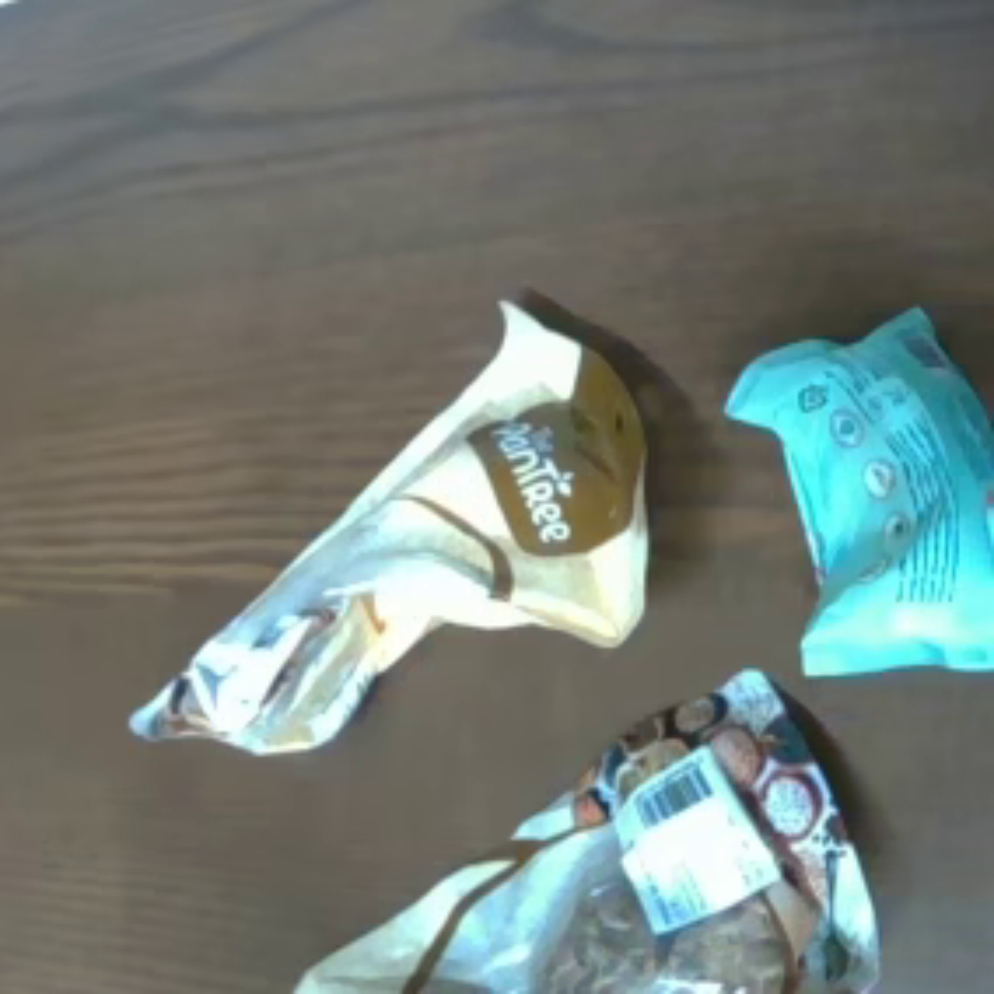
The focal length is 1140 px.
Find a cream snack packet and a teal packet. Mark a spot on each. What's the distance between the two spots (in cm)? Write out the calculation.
Cream snack packet: pixel (484, 537), depth ≈ 37.3 cm
Teal packet: pixel (936, 600), depth ≈ 32.7 cm
Offset across the image ≈ 13.2 cm
Depth offset = 37.3 - 32.7 = 4.6 cm
Straight-line distance = √(offset across the image² + depth offset²) = √(13.2² + 4.6²) = 14.0 cm
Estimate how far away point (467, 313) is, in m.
0.46
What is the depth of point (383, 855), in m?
0.41
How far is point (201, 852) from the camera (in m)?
0.44
